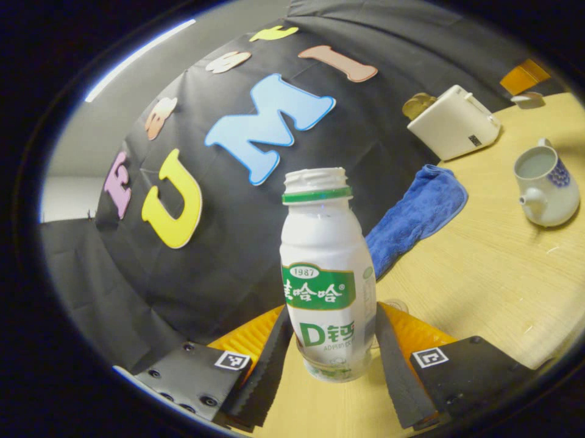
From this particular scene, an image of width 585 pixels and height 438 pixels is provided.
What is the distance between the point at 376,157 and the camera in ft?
1.636

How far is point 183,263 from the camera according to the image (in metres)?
0.667

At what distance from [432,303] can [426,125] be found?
478mm

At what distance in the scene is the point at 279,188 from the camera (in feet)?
1.839

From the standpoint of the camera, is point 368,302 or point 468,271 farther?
point 468,271

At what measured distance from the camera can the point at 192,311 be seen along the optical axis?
700 mm

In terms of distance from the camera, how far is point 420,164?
474 millimetres

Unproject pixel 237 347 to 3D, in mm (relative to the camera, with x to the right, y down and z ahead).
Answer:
(-34, 78, 82)

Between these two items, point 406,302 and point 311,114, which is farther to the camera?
point 311,114

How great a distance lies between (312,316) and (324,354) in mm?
38

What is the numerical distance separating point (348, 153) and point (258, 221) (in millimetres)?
346

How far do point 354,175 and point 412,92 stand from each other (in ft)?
1.437

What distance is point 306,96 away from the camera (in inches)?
20.10

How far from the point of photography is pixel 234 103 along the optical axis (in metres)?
0.559

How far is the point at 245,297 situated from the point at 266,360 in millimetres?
628

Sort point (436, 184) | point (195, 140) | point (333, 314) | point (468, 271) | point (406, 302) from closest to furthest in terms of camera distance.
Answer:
point (333, 314) → point (468, 271) → point (406, 302) → point (436, 184) → point (195, 140)

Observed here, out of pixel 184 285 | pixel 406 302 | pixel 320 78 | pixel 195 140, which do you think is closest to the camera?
pixel 406 302

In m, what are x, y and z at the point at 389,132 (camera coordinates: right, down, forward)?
(0.279, -0.303, 0.480)

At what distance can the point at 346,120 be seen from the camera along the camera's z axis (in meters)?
0.501

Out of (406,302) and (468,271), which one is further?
(406,302)

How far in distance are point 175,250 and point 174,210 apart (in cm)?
17.6

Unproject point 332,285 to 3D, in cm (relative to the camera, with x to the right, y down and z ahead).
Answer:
(1.9, 3.7, 8.9)

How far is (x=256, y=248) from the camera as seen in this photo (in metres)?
0.597
